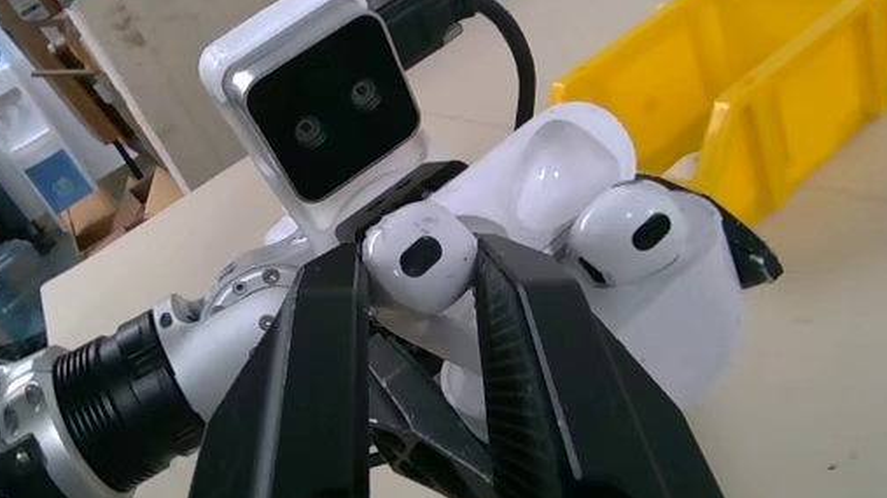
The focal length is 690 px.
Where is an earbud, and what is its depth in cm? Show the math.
Position in the image: (628, 235)
Opposite edges: (603, 192), (645, 277)
Size in the image = sqrt((645 - 603)**2 + (277 - 192)**2) = 95 px
Real size ~ 1.8 cm
Distance from the camera = focal length * real size / size in the image = 690 * 1.8 / 95 = 13.1 cm
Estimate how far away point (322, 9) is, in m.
0.170
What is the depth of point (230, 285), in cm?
24.1
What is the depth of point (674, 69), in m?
0.456
